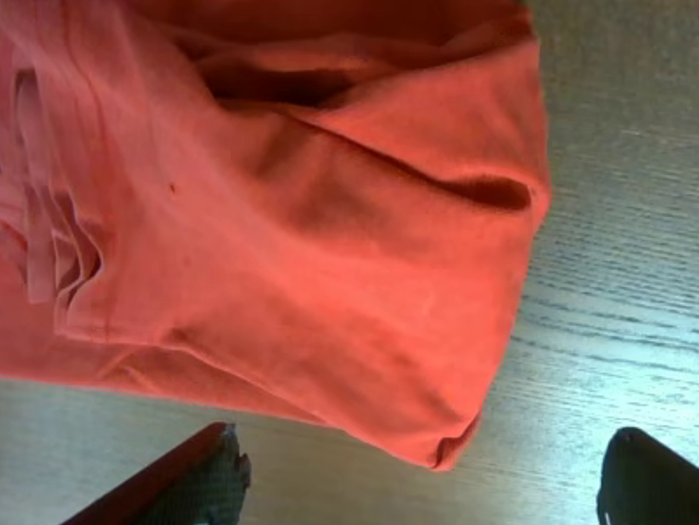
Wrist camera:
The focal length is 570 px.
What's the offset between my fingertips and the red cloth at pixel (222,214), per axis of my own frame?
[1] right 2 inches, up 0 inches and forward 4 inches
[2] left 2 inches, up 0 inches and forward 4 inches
2
